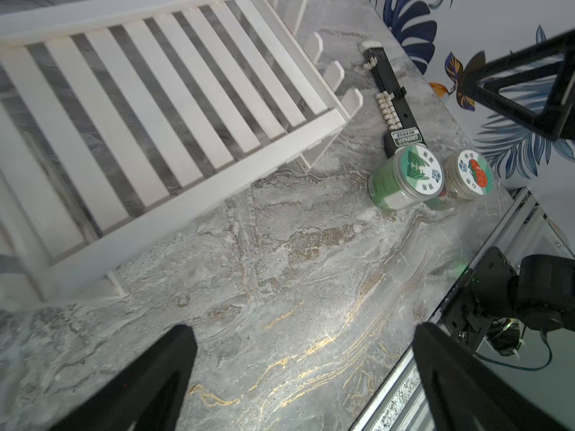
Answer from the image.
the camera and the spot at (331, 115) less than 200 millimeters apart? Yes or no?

no

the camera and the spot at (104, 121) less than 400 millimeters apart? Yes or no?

yes

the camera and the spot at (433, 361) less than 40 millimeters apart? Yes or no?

no

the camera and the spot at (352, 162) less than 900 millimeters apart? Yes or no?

yes

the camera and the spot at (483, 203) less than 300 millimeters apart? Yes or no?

no

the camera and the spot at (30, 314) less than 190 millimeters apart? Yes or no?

no

